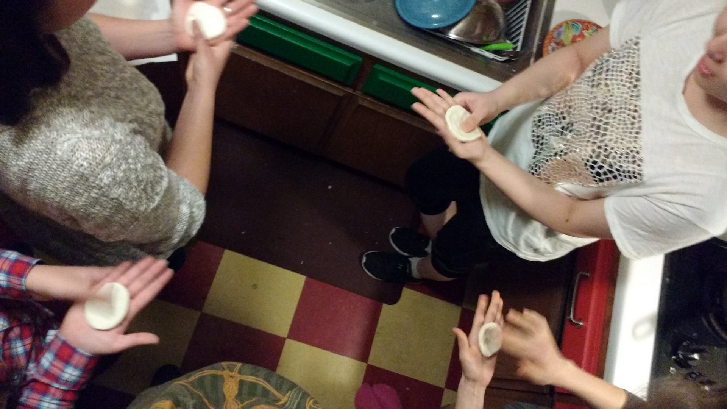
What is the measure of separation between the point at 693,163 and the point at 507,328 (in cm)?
38

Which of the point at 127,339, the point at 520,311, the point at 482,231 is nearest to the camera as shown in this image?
the point at 127,339

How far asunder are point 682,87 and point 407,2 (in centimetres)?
55

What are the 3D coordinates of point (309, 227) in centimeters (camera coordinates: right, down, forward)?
(-17, 7, 135)

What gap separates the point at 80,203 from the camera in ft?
1.44

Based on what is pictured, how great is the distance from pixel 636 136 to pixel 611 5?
1.79 feet

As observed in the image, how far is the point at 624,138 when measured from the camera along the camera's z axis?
2.04 ft

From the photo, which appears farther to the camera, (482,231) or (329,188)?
(329,188)

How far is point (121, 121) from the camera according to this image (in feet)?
1.62

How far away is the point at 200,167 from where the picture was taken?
67 cm

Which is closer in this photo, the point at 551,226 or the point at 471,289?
the point at 551,226

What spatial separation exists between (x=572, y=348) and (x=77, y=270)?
88 centimetres

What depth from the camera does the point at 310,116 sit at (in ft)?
3.78

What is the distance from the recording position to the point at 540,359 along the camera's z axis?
70 centimetres

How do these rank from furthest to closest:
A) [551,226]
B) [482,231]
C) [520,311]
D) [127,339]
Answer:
[520,311] → [482,231] → [551,226] → [127,339]

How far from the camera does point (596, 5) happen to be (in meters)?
0.97

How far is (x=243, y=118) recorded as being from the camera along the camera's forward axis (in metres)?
1.28

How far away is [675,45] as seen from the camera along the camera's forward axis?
0.61 metres

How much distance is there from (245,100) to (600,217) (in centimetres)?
92

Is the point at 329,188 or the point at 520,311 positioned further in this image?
the point at 329,188

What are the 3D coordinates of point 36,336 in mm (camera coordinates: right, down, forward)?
(-515, 208, 662)

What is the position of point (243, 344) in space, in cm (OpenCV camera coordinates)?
(-35, 41, 122)

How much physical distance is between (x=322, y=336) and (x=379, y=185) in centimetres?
52
